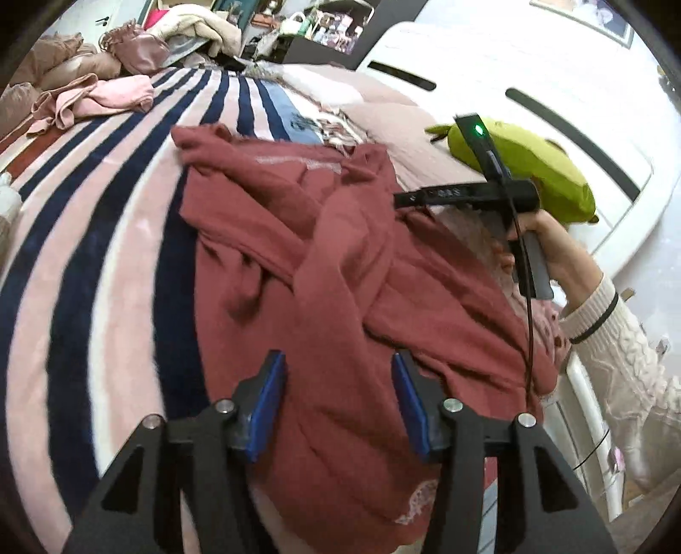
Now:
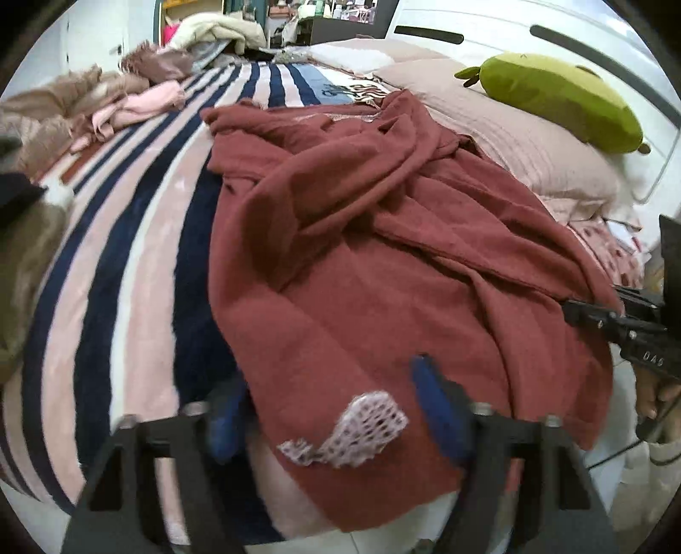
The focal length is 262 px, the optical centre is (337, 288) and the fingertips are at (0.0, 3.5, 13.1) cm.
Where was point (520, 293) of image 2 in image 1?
[478, 379]
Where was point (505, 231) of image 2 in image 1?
[467, 320]
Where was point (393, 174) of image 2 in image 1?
[380, 262]
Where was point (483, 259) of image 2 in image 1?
[453, 353]
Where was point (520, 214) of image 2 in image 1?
[480, 302]
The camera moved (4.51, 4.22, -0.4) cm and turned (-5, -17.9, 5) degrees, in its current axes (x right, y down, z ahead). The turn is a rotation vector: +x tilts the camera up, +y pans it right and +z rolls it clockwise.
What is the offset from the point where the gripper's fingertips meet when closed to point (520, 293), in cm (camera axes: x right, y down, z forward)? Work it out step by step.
Match in image 1: (478, 379)
Lens distortion: large, but it mostly cancels out here
Corrected for the turn = (478, 379) rotated by (5, 17.9, -5) degrees = (612, 355)
Shift in x = 612 - 520 = 92 px
Pixels from centre = 612 - 337 = 275 px
Depth = (focal length · move right - pixels from centre · move ahead) / shift = (262 · 4.51 - 275 · (-0.4)) / 92 = (1181.62 - (-110)) / 92 = 1291.62 / 92 = 14.0 cm
Right of the camera ≈ 12.0 cm
Down from the camera ≈ 0.3 cm
From the fingertips = (right, down, depth) - fingertips = (12.0, 0.3, 14.0) - (0.0, 3.5, 13.1) = (12.0, -3.2, 0.9) cm
Between the fingers? no
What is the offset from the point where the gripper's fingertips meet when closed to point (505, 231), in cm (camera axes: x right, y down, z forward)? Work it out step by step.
Match in image 1: (467, 320)
Lens distortion: too large to triangulate
Depth by eye ≈ 16.6 cm
Right of the camera ≈ 12.8 cm
Down from the camera ≈ -4.3 cm
From the fingertips = (right, down, depth) - fingertips = (12.8, -4.3, 16.6) - (0.0, 3.5, 13.1) = (12.8, -7.8, 3.5) cm
Between the fingers? no
